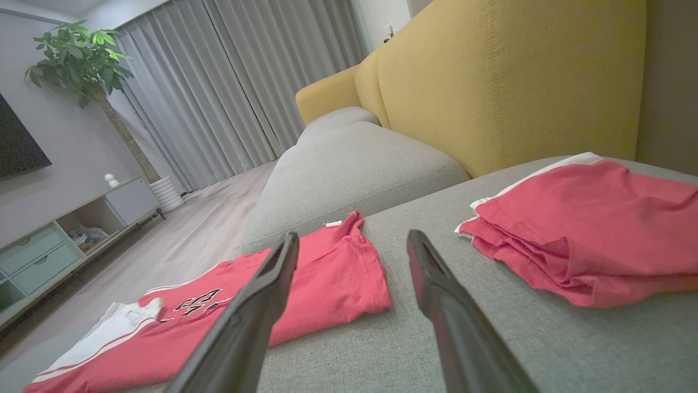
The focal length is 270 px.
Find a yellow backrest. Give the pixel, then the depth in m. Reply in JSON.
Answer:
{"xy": [491, 82], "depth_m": 0.462}

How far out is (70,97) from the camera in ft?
8.028

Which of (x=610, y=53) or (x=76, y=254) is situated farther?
(x=76, y=254)

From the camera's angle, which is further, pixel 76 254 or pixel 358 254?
pixel 76 254

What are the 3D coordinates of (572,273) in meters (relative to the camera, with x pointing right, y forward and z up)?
(0.140, 0.166, -0.035)

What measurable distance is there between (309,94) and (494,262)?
275.6cm

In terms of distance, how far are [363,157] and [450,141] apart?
225mm

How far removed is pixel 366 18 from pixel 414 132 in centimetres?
225.7

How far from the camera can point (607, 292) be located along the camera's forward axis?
148mm

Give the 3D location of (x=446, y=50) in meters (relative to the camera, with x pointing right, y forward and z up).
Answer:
(0.200, 0.548, 0.346)

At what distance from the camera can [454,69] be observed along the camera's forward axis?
53.7 cm

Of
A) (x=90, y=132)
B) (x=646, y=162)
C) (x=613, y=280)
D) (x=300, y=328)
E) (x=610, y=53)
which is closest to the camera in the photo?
(x=613, y=280)

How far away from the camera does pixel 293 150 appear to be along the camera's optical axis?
1315 millimetres

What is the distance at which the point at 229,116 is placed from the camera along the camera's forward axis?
3385 mm

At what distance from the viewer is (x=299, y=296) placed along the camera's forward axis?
254mm

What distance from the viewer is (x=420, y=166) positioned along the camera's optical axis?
0.599 meters

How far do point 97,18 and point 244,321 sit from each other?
452.1cm

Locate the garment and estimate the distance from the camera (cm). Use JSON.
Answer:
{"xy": [327, 278], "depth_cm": 25.8}

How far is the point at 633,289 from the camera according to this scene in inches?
5.81
